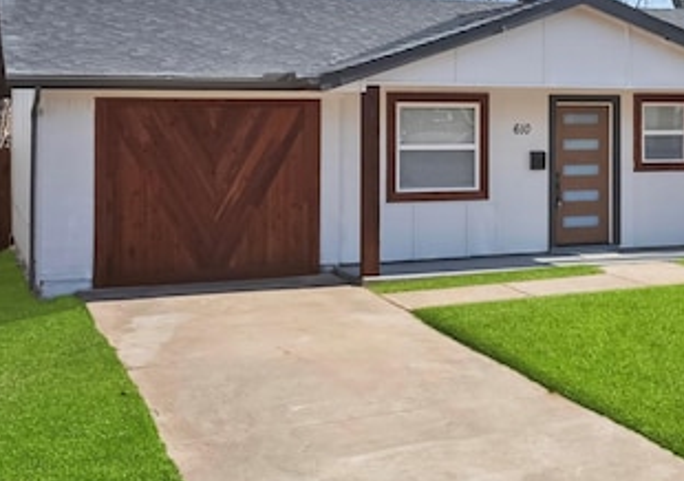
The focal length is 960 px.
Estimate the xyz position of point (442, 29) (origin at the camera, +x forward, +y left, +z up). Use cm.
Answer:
(1166, -124, 260)

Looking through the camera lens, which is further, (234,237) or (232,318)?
(234,237)

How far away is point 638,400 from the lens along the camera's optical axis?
603cm

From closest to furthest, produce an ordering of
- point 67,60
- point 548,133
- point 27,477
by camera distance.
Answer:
1. point 27,477
2. point 67,60
3. point 548,133

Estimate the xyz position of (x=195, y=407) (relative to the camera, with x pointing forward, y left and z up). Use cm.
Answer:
(643, 93, -107)

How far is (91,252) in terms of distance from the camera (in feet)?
35.3

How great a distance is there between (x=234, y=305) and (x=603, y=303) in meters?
3.67

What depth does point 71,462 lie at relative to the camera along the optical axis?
17.4 feet

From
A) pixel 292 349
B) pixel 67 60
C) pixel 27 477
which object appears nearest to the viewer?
pixel 27 477

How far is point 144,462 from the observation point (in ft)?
17.4

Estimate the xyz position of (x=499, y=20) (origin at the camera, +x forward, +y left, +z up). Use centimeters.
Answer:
(1076, -181, 252)

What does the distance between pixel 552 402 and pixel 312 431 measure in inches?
61.7

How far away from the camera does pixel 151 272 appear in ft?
36.1

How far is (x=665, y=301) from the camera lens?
30.0ft

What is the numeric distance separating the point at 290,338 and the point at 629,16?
19.8 feet

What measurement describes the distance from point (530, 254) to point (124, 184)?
17.0ft

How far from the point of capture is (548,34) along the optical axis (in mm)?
11182

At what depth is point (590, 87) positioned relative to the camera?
1140 cm

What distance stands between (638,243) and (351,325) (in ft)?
19.1

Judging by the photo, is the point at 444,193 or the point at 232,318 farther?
the point at 444,193

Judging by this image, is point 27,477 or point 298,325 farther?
point 298,325

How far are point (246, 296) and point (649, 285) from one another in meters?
4.29

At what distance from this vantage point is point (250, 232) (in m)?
11.3
